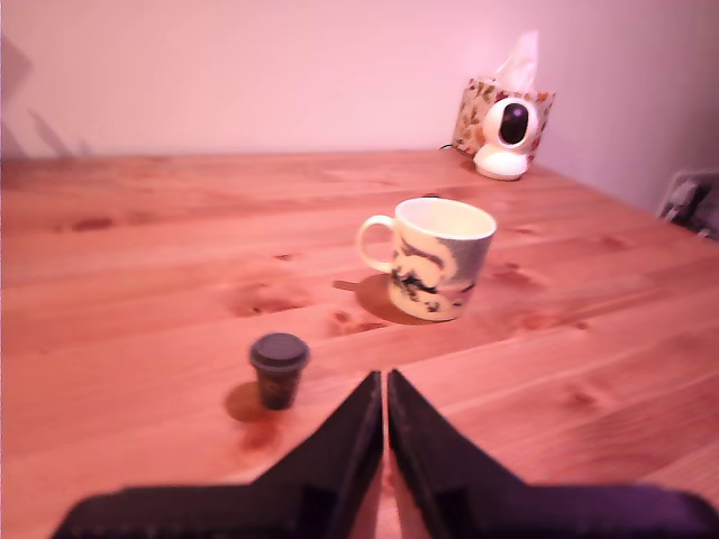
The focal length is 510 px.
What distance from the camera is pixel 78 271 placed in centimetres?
42.9

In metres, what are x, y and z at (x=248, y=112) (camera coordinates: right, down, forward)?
(-0.167, -0.236, 0.744)

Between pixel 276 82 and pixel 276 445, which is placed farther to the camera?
pixel 276 82

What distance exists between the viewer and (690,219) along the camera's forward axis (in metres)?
1.419

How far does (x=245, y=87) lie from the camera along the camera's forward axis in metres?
0.723

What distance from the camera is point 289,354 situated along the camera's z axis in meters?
0.305

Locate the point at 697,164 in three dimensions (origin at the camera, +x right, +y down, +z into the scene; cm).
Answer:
(90.9, -29.9, 138.7)

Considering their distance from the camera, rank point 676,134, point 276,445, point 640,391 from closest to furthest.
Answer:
point 276,445, point 640,391, point 676,134

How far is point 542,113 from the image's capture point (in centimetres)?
84.9

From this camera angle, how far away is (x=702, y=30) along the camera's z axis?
3.637ft

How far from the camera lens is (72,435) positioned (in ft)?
0.931

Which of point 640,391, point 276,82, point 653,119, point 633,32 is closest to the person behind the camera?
point 640,391

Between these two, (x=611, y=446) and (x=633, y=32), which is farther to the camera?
(x=633, y=32)

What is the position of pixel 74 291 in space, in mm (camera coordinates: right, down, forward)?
(-227, 14, 402)

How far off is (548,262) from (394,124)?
1.402 ft

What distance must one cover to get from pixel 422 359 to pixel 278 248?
0.203 meters

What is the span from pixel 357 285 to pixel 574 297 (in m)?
0.214

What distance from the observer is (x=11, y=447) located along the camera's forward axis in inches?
10.70

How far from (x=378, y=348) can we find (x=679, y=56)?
1135 millimetres

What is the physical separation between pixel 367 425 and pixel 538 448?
0.260 metres

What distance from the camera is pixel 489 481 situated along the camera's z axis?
0.246ft

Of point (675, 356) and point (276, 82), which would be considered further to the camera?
point (276, 82)

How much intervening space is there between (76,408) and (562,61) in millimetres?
990
